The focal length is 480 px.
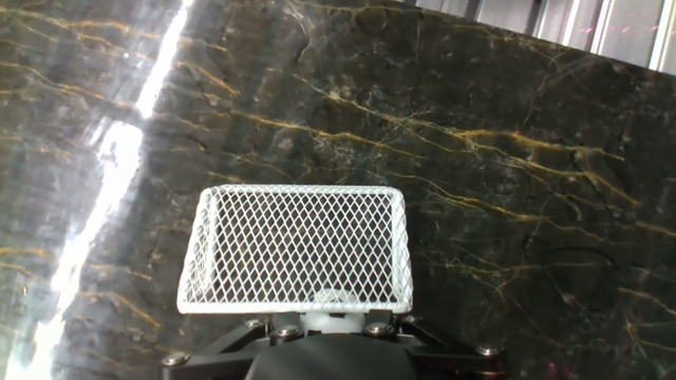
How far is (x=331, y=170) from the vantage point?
29.2 cm

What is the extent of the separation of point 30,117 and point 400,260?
24.2 cm

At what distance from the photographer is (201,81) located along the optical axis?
11.73 inches

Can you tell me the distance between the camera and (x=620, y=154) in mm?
295

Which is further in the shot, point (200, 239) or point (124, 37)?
point (124, 37)

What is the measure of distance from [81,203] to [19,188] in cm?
4.0

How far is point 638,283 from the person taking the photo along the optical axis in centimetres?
28.6

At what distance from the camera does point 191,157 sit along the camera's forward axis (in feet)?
0.960

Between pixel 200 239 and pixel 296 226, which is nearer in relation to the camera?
pixel 200 239

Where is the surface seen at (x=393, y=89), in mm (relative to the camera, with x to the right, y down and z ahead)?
(33, -60, 298)

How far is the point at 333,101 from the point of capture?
0.974ft

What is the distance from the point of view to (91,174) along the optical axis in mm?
291

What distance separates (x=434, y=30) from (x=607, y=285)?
0.187 m

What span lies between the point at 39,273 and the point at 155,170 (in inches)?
3.57

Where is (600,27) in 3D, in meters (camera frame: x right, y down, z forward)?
(0.166, -0.101, 0.307)

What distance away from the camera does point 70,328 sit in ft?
0.921

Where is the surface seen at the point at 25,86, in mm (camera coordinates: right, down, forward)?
(-196, -62, 297)

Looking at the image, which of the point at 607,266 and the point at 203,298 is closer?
the point at 203,298

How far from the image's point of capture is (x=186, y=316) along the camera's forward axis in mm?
282

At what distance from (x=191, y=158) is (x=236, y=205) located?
0.040 metres

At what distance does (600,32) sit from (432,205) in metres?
0.157
